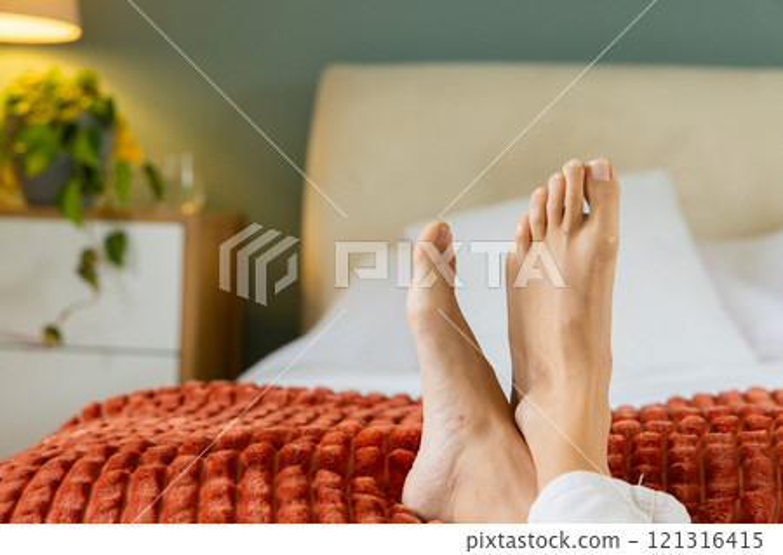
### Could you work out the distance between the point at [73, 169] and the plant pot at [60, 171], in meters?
It comes to 0.02 m.

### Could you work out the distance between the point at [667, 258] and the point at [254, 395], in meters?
It comes to 0.59 m.

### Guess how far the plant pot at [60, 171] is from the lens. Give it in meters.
Close to 2.16 m.

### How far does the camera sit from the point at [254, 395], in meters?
Around 1.57 m.

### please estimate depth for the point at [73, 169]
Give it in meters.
Around 2.16 m.

